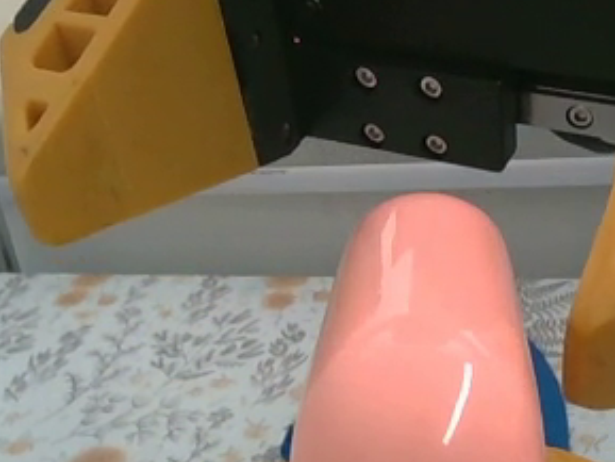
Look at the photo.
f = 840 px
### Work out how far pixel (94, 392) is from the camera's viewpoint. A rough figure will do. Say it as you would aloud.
Sixty-five centimetres.

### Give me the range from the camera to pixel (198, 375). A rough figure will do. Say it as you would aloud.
Sixty-four centimetres.

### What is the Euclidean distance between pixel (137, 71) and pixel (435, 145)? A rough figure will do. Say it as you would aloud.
Seven centimetres.

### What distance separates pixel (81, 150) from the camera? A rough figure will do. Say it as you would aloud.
Fourteen centimetres.

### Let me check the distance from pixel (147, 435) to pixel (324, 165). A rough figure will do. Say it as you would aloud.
Thirty-five centimetres.

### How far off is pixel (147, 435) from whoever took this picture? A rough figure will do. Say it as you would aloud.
Fifty-nine centimetres.

